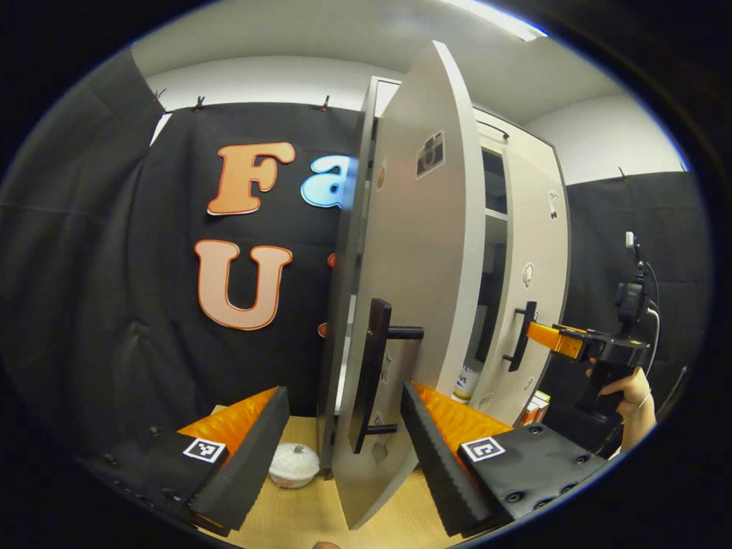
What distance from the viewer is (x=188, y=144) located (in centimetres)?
53.3

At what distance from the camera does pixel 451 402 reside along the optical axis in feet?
0.356

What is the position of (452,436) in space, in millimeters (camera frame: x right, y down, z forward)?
(40, 79, 79)

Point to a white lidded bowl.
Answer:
(294, 463)

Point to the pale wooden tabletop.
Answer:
[303,519]

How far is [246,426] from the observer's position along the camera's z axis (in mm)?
83

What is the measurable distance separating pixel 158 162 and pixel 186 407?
0.962 metres

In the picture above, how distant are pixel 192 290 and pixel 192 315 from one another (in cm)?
8.9

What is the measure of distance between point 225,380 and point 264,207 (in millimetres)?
664

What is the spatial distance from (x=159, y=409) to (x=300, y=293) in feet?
2.269

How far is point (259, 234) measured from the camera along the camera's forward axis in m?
0.652

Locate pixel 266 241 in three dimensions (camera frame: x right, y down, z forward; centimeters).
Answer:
(-28.8, -11.1, 66.1)

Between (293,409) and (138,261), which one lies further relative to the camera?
(293,409)

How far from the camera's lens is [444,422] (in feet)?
0.299

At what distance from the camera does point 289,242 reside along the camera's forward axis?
0.682 metres

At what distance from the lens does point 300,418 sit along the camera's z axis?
26.96 inches

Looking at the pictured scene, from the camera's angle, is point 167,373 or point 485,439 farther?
point 167,373

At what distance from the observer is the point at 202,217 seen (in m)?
0.594
